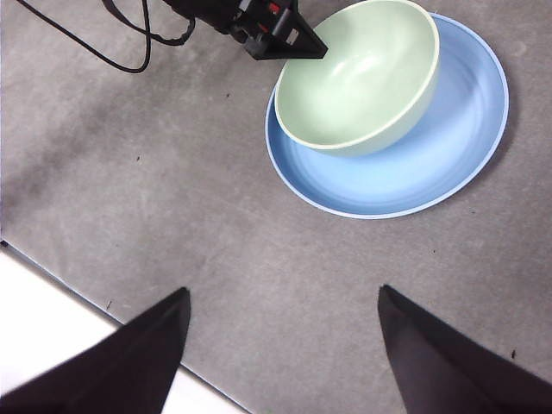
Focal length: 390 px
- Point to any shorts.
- I can't see the shorts here.
- At which pixel can you see the plate, and how far away, in metres?
- (432,163), 0.32 meters
- Point (223,154) is less than 0.56 meters from camera, true? Return a boolean.
- True
- Point to a bowl, then give the depth in metres.
- (361,78), 0.36 meters
